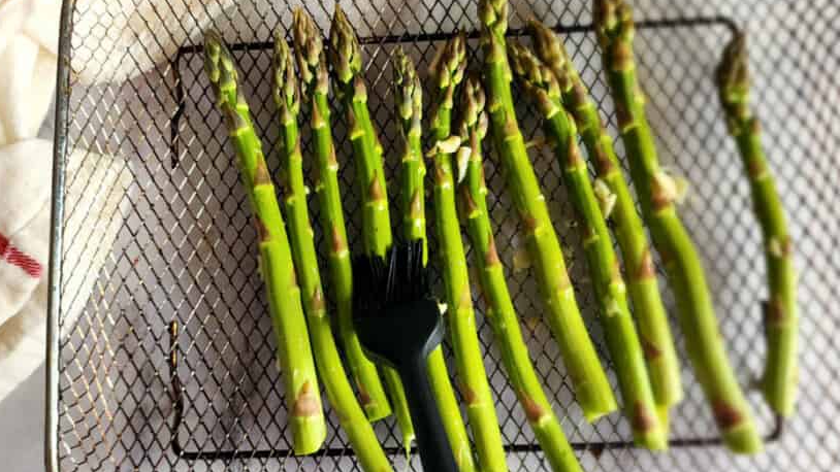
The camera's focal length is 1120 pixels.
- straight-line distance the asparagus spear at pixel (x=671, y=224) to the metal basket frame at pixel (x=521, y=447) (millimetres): 110
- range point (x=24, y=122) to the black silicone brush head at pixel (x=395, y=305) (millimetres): 181
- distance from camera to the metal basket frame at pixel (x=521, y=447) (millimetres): 436
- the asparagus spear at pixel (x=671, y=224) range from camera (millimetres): 389
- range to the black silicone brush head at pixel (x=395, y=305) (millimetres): 411
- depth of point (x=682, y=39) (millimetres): 395
